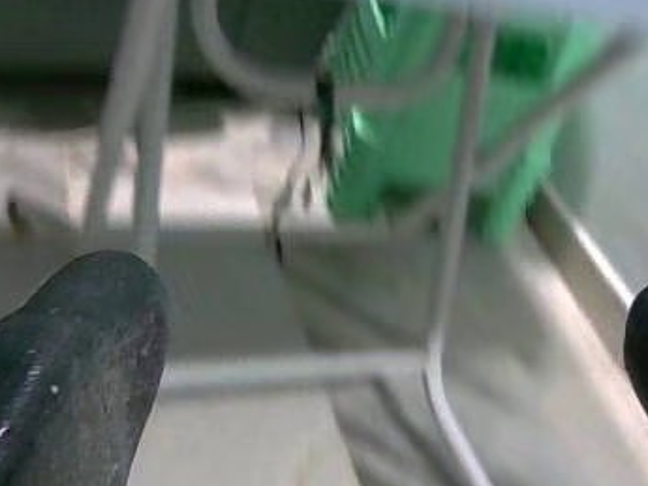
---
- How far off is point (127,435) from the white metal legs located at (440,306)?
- A straight line from the white metal legs located at (440,306) to point (127,435) would be 0.820 meters long.
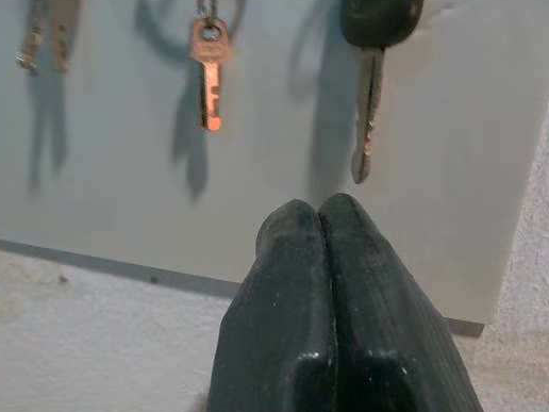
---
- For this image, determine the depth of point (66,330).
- Measured from the camera, point (66,330) is 0.234 meters away.
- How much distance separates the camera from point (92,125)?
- Seen from the camera, point (92,125) lies at a depth of 0.183 meters.
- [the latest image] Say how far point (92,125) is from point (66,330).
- The actual distance between point (92,125) and point (66,330) is close to 0.118 meters.
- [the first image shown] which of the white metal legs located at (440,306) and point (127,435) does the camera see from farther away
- Seen from the camera, of the white metal legs located at (440,306) and point (127,435) the further one is the white metal legs located at (440,306).
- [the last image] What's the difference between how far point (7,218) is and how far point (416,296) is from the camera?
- Seen from the camera, point (7,218) lies further off than point (416,296) by about 0.147 meters.
